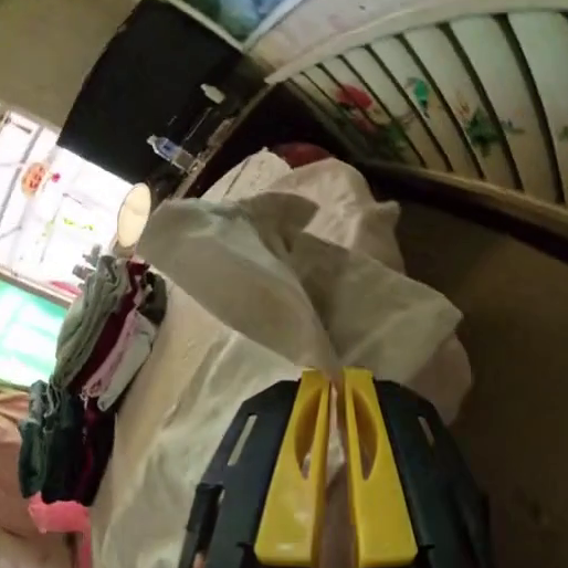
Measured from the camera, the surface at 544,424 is 60.0 cm away.
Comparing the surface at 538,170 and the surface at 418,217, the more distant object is the surface at 418,217.
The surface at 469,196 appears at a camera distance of 93.3 cm.
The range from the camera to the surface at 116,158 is 150.9 cm.
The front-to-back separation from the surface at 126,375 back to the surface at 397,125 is 17.5 cm.
